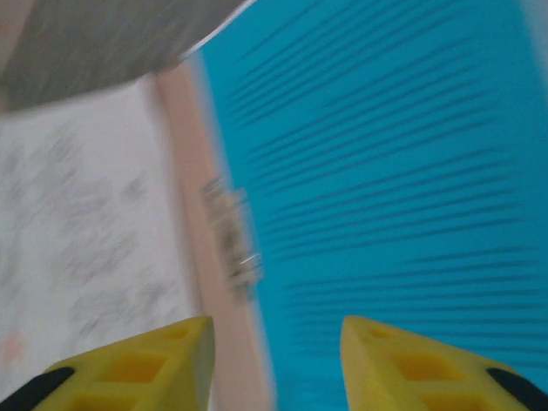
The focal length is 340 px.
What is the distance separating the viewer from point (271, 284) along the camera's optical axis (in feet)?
0.79

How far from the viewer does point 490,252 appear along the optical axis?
15.2 cm

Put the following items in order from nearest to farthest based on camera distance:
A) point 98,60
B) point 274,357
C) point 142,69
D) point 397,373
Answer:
point 397,373
point 274,357
point 142,69
point 98,60

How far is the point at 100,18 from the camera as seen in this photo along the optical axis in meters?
0.37

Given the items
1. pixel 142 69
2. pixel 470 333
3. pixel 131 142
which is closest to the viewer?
pixel 470 333

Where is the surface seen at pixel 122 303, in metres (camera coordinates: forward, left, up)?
(0.287, 0.128, -0.083)

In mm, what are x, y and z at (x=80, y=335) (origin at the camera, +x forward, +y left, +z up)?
(287, 163, -110)

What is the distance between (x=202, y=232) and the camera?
28.7 centimetres

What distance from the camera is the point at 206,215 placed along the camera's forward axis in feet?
0.92

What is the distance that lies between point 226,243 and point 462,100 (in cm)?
18.7

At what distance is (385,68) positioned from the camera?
6.83 inches

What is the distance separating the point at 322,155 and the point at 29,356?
0.30 m

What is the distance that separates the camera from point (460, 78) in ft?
0.50

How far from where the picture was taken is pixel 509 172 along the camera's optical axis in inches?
5.67

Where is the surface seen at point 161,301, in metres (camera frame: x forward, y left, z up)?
(0.283, 0.093, -0.080)

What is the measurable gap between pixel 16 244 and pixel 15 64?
459 mm

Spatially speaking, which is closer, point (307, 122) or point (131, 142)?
point (307, 122)

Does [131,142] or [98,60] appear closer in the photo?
[131,142]

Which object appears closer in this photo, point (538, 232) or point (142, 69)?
point (538, 232)

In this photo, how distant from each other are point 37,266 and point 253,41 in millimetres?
262

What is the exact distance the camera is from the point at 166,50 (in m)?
0.30

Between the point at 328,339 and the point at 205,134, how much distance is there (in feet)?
0.58

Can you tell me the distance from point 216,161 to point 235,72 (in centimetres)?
6.8
